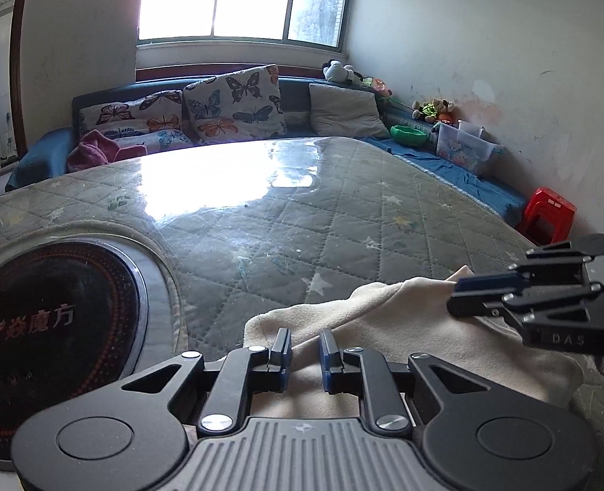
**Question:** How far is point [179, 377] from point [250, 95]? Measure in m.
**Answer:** About 1.849 m apart.

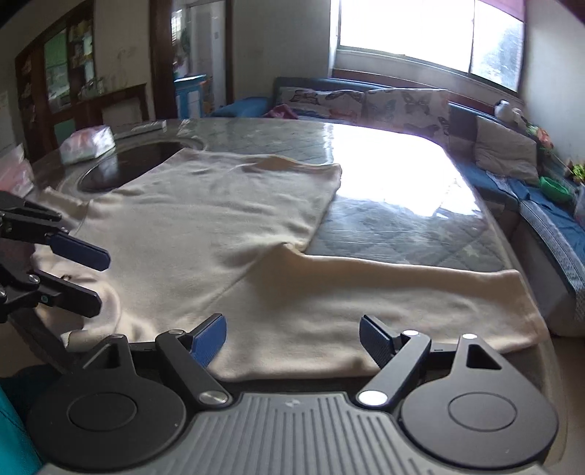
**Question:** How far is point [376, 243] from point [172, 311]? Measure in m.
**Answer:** About 0.185 m apart.

